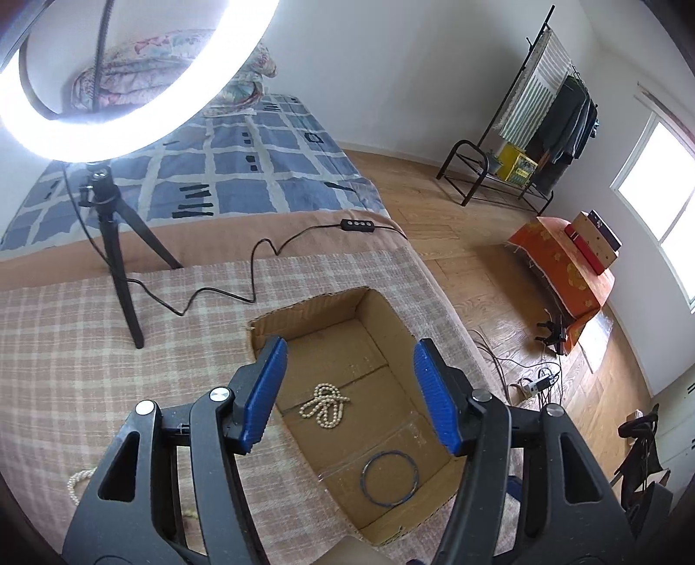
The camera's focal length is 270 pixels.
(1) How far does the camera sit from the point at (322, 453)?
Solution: 24 cm
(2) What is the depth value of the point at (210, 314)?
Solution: 30 cm
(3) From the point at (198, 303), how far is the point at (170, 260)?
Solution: 8 cm
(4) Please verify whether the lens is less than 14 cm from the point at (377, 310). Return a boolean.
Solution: false
